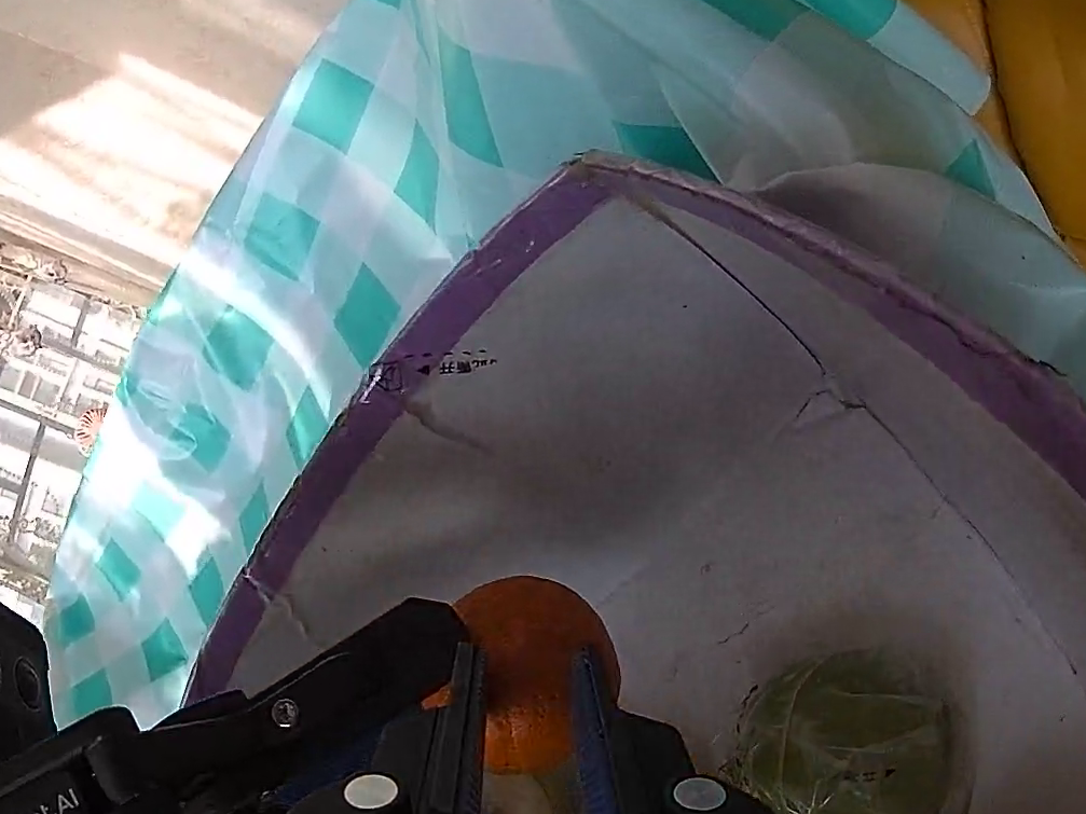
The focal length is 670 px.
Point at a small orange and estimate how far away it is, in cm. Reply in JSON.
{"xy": [530, 626], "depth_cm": 13.6}
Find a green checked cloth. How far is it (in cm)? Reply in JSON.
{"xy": [565, 3], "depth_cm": 12.6}
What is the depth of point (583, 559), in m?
0.228
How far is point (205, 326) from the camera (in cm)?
52.0
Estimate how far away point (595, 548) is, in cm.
22.5
